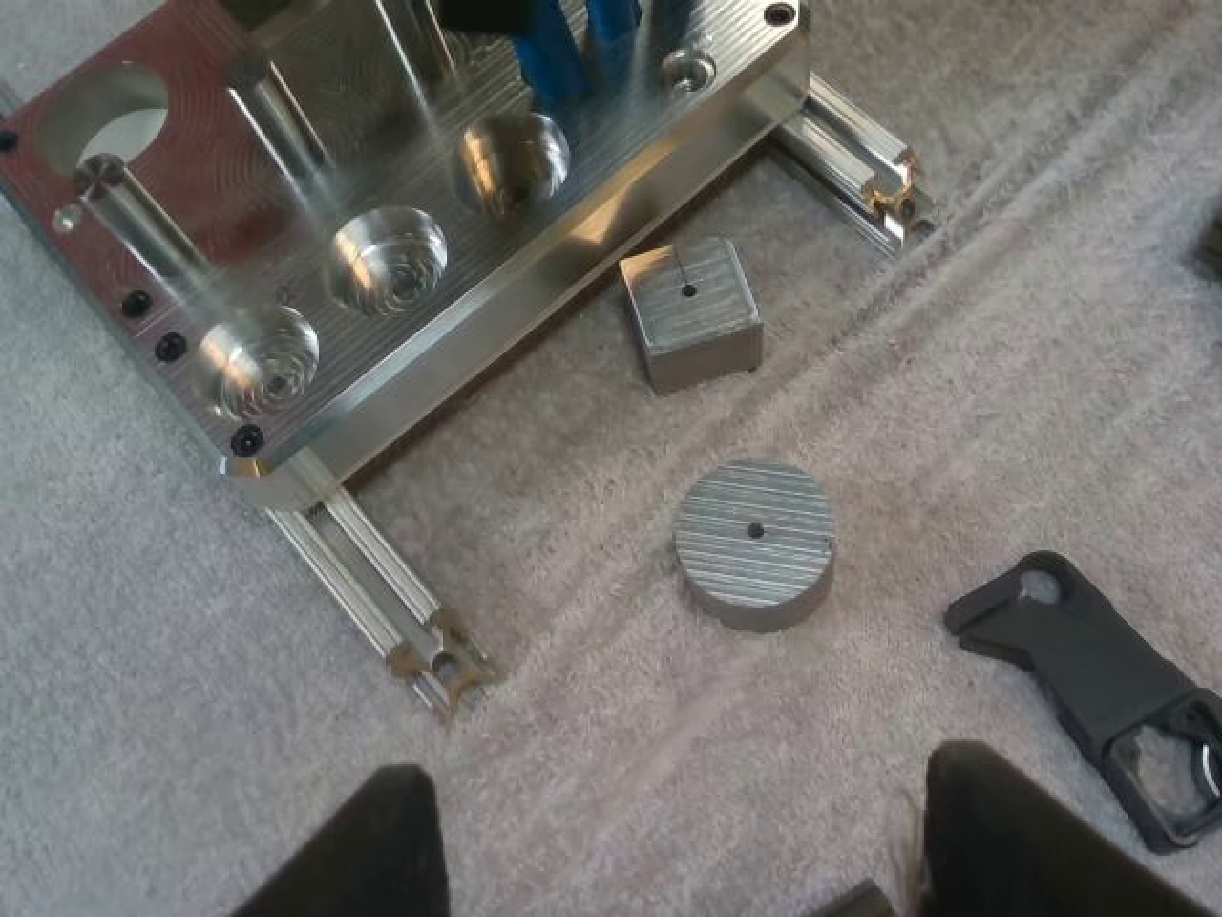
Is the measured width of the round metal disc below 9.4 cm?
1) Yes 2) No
1
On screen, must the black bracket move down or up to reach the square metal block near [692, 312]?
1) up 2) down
1
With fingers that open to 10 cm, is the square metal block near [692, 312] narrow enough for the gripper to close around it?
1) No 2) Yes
2
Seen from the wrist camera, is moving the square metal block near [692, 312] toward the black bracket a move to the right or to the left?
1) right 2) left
1
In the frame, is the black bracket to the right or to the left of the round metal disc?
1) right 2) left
1
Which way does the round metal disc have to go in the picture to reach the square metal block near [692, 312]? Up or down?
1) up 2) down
1
